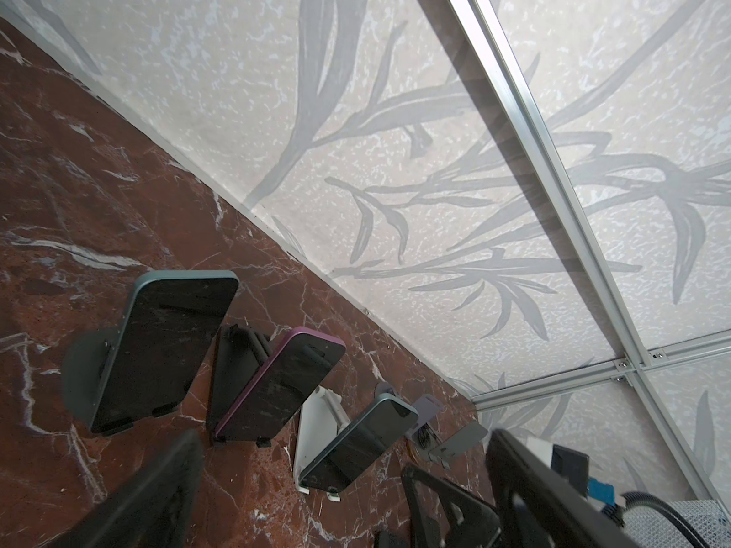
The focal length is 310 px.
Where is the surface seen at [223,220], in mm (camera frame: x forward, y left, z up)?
(446, 214, 75)

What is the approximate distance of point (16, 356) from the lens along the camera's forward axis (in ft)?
0.738

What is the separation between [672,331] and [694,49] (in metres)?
0.546

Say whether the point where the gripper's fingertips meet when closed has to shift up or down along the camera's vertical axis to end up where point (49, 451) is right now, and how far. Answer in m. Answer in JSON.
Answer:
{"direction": "down", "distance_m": 0.077}

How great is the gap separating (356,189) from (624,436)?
0.757m

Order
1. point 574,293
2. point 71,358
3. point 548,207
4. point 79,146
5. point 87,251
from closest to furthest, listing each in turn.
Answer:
point 71,358 < point 87,251 < point 79,146 < point 548,207 < point 574,293

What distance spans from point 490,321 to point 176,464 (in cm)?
71.1

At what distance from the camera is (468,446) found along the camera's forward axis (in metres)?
0.567

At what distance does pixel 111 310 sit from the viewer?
289 millimetres

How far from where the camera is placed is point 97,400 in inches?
7.94

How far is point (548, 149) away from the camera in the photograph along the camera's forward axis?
15.95 inches

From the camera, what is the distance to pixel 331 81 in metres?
0.395

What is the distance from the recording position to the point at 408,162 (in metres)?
0.467

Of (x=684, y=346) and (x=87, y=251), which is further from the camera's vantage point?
(x=684, y=346)

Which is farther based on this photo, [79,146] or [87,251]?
[79,146]

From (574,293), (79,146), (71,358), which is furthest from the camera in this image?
(574,293)

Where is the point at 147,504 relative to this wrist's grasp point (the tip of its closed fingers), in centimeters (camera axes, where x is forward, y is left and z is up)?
(-2.7, 4.2, 0.1)

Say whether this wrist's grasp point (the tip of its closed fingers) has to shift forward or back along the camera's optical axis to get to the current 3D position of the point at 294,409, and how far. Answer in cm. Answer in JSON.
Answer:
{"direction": "forward", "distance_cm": 23.6}

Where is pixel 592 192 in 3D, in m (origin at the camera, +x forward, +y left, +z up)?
(0.491, -0.341, 0.116)

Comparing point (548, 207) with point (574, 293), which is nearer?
point (548, 207)

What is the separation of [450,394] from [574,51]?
2.191ft

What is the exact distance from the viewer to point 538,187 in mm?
487

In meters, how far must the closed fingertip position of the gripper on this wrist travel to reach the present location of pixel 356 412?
0.438

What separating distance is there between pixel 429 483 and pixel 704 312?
0.720m

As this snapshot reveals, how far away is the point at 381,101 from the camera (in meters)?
0.410

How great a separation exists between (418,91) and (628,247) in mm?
445

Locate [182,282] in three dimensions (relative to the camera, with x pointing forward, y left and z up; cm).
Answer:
(19.0, 11.8, -0.5)
